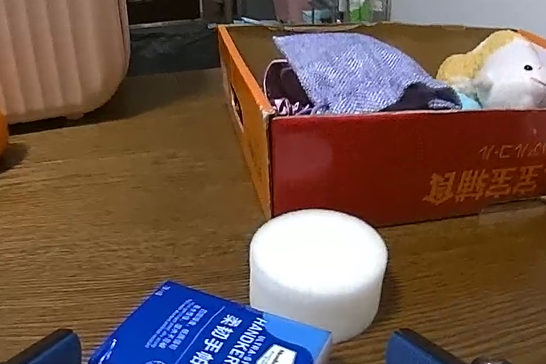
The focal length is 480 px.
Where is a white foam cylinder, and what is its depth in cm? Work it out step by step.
Position in the image: (317, 266)
Edges: (251, 240), (380, 294)
Size in pixels = √((380 − 251)² + (294 − 240)²) = 140 px
Actual size ≈ 5.9 cm
Distance = focal length × actual size ÷ size in pixels = 480 × 5.9 ÷ 140 = 20.2 cm
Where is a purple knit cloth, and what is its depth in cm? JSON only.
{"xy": [346, 71], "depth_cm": 25.2}
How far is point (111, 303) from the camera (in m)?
0.22
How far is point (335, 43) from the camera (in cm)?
27.9
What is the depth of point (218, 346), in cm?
16.4
